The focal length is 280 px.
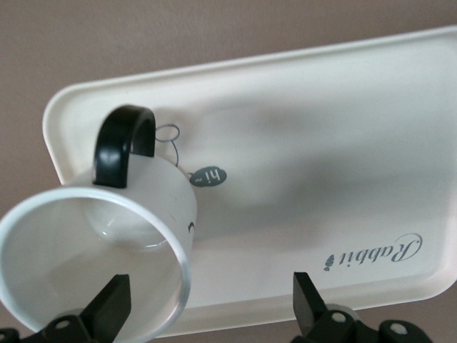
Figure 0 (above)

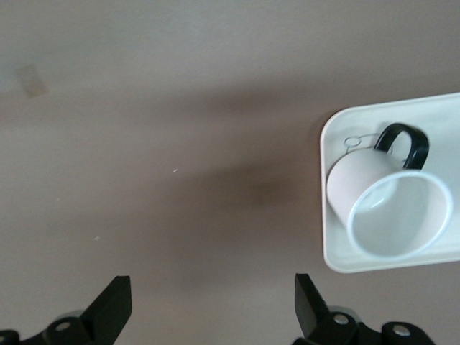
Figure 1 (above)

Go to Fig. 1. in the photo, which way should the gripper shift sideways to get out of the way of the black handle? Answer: Left
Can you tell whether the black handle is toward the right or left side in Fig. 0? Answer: Left
